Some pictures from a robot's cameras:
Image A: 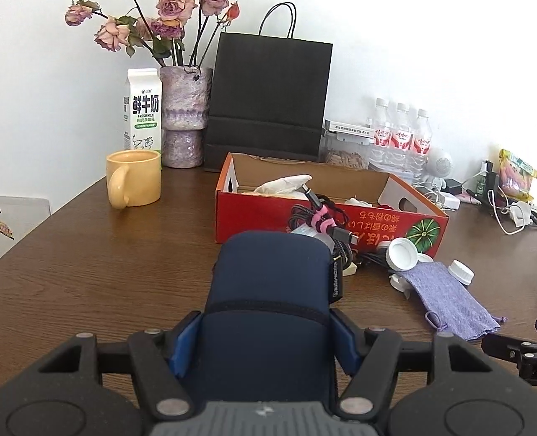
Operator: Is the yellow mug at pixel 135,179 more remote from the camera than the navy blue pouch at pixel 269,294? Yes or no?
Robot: yes
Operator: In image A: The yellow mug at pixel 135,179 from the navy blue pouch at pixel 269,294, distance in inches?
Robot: 16.2
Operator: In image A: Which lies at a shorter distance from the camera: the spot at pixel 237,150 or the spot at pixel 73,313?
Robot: spot at pixel 73,313
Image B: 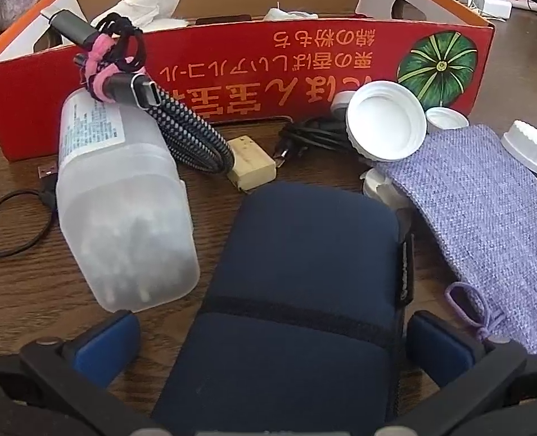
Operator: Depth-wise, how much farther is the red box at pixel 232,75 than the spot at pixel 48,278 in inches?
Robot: 2.0
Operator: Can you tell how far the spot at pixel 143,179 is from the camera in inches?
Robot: 5.0
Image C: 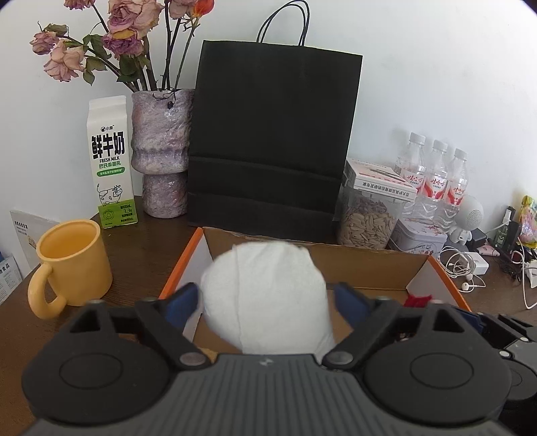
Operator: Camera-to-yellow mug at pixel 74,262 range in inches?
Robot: 8.5
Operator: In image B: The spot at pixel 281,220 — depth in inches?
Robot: 6.3
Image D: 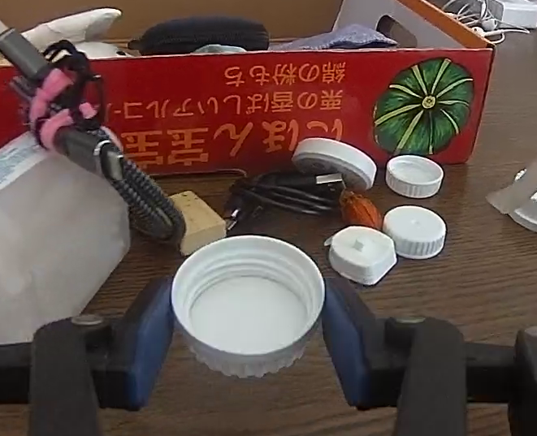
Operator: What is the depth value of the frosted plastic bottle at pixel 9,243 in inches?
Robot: 6.5
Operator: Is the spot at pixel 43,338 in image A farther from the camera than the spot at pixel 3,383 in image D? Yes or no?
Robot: yes
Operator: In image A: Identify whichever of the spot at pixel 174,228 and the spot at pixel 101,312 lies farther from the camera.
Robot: spot at pixel 174,228
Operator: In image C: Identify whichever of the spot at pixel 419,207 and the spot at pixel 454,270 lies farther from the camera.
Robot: spot at pixel 419,207
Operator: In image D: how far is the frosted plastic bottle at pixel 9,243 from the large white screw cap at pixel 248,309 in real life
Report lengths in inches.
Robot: 3.1
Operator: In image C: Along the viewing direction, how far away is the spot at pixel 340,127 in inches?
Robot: 13.7
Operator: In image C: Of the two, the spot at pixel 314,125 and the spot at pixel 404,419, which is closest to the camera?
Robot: spot at pixel 404,419
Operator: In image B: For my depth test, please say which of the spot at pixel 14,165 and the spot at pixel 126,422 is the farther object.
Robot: spot at pixel 14,165
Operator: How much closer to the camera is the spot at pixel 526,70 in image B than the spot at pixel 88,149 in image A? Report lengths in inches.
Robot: 17.4
